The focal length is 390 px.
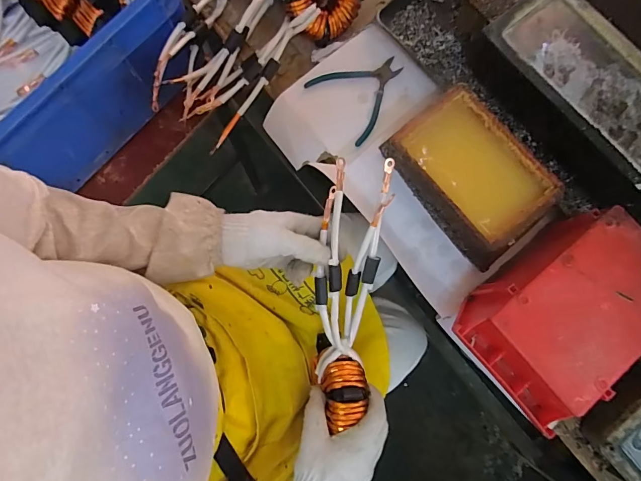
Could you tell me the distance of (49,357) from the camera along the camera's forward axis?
0.198 metres

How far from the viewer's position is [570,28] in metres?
0.521

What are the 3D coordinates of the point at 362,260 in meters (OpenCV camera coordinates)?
(0.047, 0.023, 0.434)

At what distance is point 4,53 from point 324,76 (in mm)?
609

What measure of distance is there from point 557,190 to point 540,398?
0.259 metres

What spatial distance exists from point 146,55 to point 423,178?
0.478 metres

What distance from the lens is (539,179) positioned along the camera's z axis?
51.8 centimetres

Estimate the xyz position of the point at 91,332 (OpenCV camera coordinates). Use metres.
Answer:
(-0.130, 0.053, 0.220)

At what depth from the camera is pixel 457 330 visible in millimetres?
453

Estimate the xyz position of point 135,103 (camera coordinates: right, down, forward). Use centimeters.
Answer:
(-31.7, -23.4, 66.3)

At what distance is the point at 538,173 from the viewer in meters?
0.514

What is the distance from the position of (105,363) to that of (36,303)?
0.158 feet

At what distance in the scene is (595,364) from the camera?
41.4cm

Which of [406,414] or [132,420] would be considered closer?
[132,420]

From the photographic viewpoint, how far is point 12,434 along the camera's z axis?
17.3 centimetres

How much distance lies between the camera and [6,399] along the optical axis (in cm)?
17.7

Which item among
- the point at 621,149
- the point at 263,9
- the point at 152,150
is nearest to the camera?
the point at 621,149

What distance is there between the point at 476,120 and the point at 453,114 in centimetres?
3.3

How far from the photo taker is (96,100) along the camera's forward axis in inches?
23.39

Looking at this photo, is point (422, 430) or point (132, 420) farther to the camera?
point (422, 430)

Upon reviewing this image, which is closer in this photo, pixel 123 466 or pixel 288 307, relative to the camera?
pixel 123 466

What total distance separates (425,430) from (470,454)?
14.8cm

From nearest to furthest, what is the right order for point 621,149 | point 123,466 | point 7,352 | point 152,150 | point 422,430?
point 7,352 < point 123,466 < point 621,149 < point 152,150 < point 422,430
